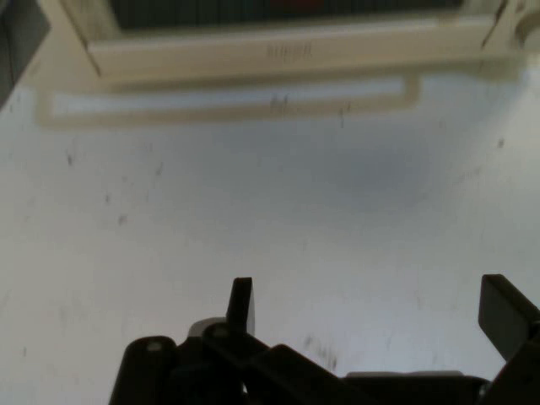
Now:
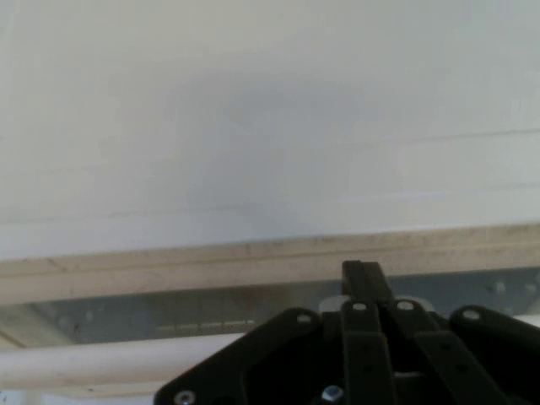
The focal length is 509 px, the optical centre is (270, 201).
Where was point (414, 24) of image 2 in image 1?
out of view
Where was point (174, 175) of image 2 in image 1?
out of view
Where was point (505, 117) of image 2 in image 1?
out of view
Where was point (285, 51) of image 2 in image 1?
out of view
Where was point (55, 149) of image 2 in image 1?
out of view
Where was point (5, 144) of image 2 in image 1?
out of view
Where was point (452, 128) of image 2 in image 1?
out of view
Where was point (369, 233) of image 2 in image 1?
out of view
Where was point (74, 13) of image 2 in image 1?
out of view
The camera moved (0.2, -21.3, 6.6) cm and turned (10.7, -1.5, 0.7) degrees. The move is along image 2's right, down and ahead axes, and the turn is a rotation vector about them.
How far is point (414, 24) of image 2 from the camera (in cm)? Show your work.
Same point in image 1: out of view, so can't triangulate
Depth ≈ 35.7 cm
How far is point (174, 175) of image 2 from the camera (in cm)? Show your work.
Same point in image 1: out of view, so can't triangulate
Depth ≈ 30.5 cm
